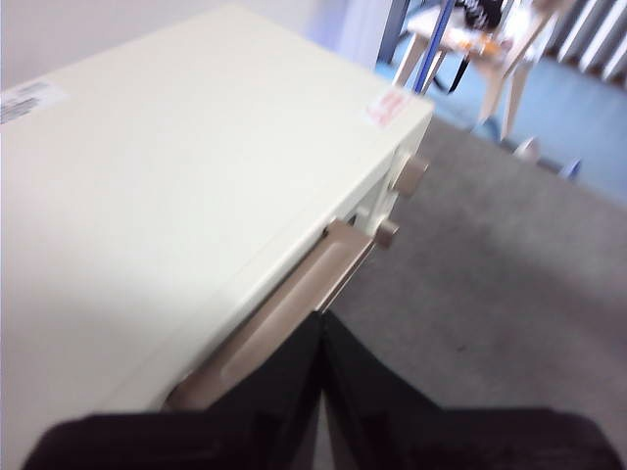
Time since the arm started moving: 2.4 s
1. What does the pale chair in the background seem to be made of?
It looks like it is made of plastic.
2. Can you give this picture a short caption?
A gripper's view over the top of a white appliance with knobs on its front.
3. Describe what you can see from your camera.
A white box-like appliance with a brown strip and knobs on its front sits above a grey floor, with a pale chair blurred in the background and dark gripper parts at the bottom edge.
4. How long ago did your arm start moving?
2.4 seconds ago
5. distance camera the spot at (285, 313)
0.224 m.
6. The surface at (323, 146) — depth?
0.296 m.
